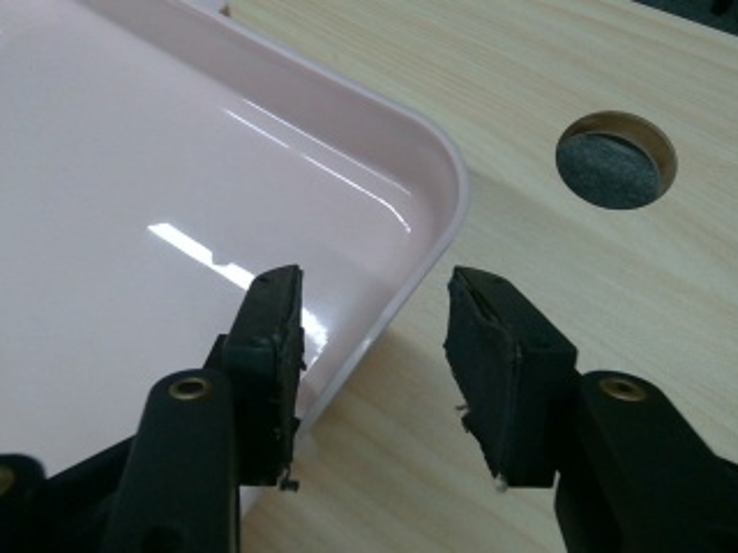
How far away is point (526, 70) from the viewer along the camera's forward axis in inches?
9.79

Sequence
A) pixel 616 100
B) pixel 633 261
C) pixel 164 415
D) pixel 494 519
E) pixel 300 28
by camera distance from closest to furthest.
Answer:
pixel 164 415 → pixel 494 519 → pixel 633 261 → pixel 616 100 → pixel 300 28

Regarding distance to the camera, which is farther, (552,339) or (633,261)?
(633,261)

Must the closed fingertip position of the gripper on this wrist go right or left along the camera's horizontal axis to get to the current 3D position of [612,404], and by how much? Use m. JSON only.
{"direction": "right", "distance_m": 0.032}

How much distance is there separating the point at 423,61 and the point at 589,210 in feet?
0.36

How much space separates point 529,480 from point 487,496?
0.12 metres

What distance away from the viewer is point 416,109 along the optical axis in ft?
0.81

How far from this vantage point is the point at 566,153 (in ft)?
0.78

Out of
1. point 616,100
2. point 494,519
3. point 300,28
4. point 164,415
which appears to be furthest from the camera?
point 300,28

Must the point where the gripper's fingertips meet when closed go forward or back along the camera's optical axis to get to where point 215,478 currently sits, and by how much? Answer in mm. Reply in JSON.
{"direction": "back", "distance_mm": 59}

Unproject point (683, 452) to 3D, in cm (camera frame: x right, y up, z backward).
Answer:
(3.7, -2.1, -6.1)

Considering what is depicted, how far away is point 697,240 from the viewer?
0.709ft

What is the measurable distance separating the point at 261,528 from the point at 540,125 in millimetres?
213

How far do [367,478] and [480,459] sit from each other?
0.04 meters

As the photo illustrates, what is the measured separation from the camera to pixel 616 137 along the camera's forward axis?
0.807ft

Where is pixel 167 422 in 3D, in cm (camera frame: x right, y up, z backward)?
(-2.6, -1.9, -6.2)

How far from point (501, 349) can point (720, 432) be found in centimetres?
16.2

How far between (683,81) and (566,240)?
9.8cm

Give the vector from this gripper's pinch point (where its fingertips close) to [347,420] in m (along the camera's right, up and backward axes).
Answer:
(-0.009, -0.052, -0.089)

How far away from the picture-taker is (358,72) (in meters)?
0.26

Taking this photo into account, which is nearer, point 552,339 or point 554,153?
point 552,339

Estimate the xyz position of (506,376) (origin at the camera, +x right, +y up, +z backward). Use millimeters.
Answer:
(21, -15, -78)

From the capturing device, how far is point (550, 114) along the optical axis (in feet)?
0.79

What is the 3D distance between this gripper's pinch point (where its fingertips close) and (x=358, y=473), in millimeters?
108

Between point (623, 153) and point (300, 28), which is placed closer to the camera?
point (623, 153)

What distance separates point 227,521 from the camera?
48 millimetres

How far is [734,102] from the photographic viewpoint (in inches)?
9.25
